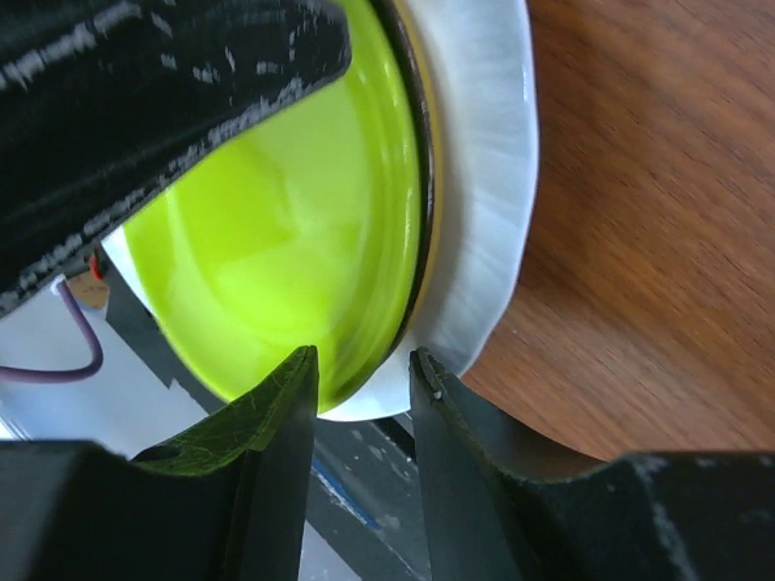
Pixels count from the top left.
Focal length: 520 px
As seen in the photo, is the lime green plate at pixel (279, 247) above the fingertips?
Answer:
Yes.
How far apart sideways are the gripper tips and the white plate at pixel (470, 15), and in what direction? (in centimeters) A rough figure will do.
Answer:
Right 2cm.
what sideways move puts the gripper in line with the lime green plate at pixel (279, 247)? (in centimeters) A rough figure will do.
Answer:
Left 3cm.
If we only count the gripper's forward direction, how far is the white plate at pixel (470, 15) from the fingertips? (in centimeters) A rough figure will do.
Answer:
~3cm.
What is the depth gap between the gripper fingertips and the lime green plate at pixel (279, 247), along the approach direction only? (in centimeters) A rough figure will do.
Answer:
~4cm.
